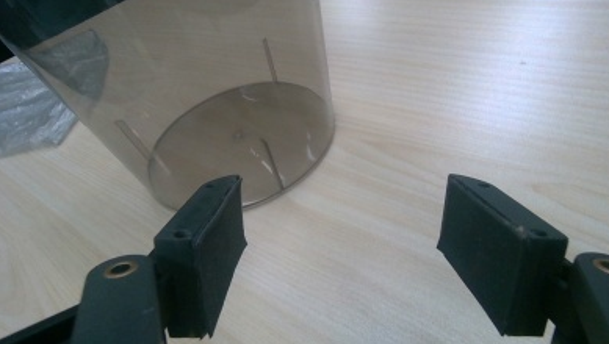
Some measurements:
Q: I need the depth offset of the point at 55,189 relative to the tub at pixel 215,85, please.
A: about 0.109 m
Q: Depth to the point at 118,68, please.
A: about 0.139 m
Q: what depth is the point at 550,13 at
A: about 0.285 m
Q: Give the 3D distance separating the tub at pixel 215,85 and the point at 82,240.
A: about 0.147 m
Q: Less than 0.35 m between the lens and the point at 255,130?
A: yep
